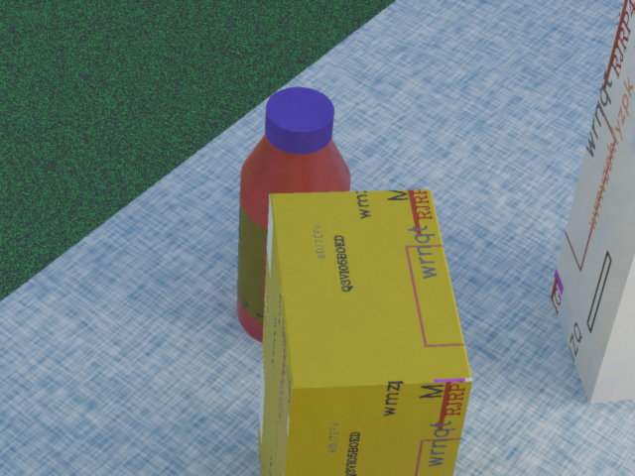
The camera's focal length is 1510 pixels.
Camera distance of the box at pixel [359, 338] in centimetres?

I'd say 53.0 centimeters.

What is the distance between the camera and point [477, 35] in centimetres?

Depth: 91.6 centimeters.

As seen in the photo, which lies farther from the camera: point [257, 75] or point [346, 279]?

That would be point [257, 75].

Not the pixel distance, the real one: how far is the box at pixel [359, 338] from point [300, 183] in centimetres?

That's roughly 14.7 centimeters.

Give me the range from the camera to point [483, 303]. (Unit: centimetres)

Estimated at 76.2 centimeters.

